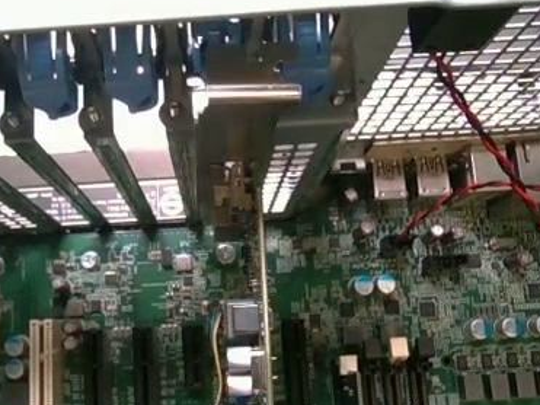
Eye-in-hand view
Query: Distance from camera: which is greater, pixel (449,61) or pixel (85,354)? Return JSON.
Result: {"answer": "pixel (85,354)"}
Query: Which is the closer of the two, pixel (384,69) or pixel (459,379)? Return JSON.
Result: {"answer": "pixel (384,69)"}
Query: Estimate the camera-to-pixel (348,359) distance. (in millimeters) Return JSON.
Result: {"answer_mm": 220}
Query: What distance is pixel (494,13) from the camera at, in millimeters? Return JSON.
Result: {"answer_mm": 120}
